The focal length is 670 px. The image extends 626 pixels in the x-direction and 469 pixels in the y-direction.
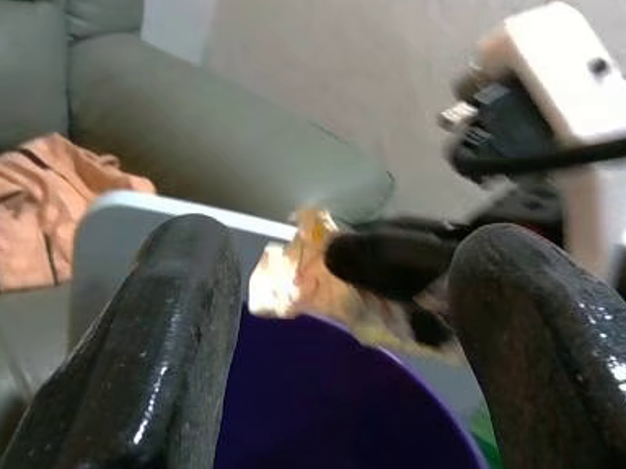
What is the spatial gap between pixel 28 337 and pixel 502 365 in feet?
1.97

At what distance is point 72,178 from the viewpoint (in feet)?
2.79

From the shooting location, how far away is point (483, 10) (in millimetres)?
1086

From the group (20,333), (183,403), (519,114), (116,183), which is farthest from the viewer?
(116,183)

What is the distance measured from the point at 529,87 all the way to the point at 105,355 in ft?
0.42

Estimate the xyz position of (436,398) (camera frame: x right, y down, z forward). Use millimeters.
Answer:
(85, 114, 466)

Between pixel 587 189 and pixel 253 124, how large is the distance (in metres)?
0.77

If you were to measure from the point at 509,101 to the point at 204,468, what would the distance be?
0.401ft

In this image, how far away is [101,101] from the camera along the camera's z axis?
95.8cm

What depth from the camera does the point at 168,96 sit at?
36.61 inches

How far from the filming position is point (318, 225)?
0.27 metres

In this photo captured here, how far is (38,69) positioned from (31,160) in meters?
0.17

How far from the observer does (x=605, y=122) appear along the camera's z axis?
15.9 cm

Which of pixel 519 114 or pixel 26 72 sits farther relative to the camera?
pixel 26 72

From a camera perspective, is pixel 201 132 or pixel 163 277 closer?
pixel 163 277

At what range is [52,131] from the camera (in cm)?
96.3

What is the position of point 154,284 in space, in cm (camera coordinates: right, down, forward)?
(-1.8, 0.6, 7.4)

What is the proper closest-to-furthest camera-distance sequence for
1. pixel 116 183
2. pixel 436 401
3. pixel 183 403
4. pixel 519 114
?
pixel 183 403
pixel 519 114
pixel 436 401
pixel 116 183

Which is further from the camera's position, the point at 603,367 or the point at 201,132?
the point at 201,132

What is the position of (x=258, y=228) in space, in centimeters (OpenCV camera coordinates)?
(-4.1, -0.4, 49.8)

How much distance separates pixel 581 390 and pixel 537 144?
10.7cm

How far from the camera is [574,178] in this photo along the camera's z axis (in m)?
0.16

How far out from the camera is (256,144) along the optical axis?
2.862 feet
